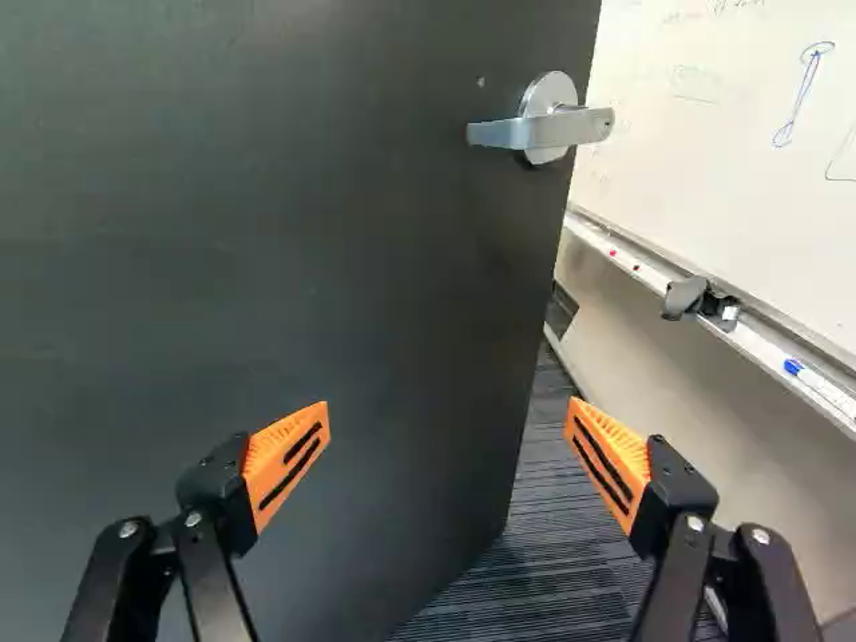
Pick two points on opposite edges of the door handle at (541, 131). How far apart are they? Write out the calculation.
Physical size ≈ 8.2 cm
Endpoints: (525, 91), (554, 160)
Apparent size = sqrt((554 - 525)^2 + (160 - 91)^2) = 75 px
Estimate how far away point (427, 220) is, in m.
0.322
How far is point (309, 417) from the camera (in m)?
0.165
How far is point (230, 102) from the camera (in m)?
0.193
